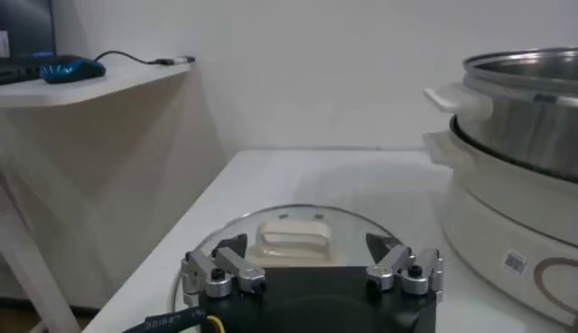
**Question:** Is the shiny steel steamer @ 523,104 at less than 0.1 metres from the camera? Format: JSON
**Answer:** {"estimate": false}

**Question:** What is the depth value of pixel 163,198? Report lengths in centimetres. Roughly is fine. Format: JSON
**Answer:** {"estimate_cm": 84}

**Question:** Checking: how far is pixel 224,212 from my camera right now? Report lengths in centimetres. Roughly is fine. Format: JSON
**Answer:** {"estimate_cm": 49}

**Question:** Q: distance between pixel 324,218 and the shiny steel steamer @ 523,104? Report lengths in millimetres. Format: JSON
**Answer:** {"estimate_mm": 273}

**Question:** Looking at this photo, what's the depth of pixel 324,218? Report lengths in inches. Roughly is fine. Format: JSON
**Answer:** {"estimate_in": 17}

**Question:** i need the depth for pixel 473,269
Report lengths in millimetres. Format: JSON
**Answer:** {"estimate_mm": 340}

